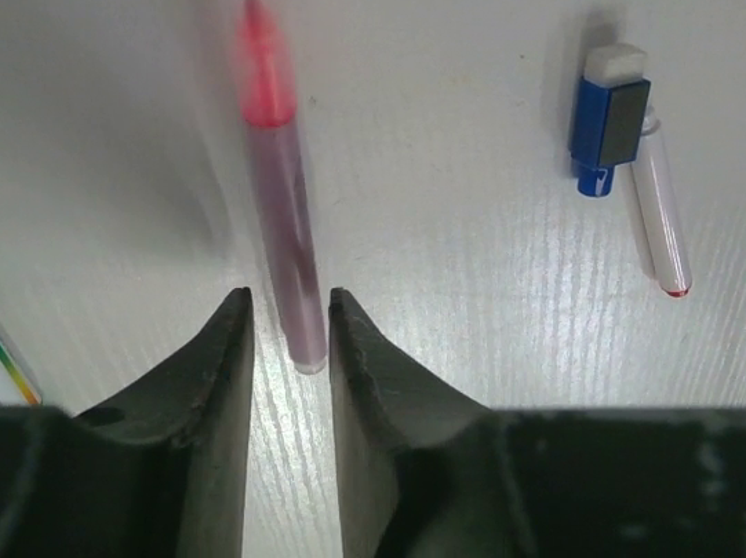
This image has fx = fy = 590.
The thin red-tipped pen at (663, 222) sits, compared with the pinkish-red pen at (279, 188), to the right in the photo.
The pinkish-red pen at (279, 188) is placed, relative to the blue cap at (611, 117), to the left in this shot.
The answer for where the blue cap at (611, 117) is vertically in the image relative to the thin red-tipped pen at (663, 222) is up.
